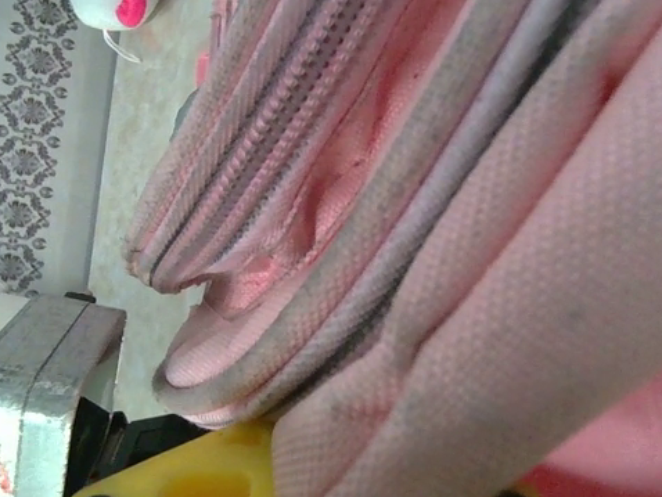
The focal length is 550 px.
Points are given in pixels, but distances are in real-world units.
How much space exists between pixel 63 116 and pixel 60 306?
566 millimetres

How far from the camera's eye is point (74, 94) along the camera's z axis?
2.034ft

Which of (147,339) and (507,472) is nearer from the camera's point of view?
(507,472)

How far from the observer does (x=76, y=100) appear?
2.042 feet

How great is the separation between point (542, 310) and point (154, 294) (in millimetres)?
419

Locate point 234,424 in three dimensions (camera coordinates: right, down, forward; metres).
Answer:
(-0.014, 0.026, 0.080)

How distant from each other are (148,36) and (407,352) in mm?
540

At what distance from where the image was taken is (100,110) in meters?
0.640

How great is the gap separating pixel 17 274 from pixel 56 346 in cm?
54.8

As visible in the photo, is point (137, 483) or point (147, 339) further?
point (147, 339)

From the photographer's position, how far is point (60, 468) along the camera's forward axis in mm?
114

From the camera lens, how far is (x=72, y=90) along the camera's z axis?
0.619m

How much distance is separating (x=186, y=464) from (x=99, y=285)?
0.525m

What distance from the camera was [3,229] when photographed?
573mm

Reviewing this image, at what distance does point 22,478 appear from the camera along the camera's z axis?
114mm

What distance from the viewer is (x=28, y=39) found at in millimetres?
586

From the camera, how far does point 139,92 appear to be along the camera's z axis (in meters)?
0.521

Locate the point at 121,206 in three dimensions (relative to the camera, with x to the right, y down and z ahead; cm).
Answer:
(-20.7, -4.1, 52.2)

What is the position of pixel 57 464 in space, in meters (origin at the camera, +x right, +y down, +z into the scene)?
(-0.059, 0.046, 0.113)
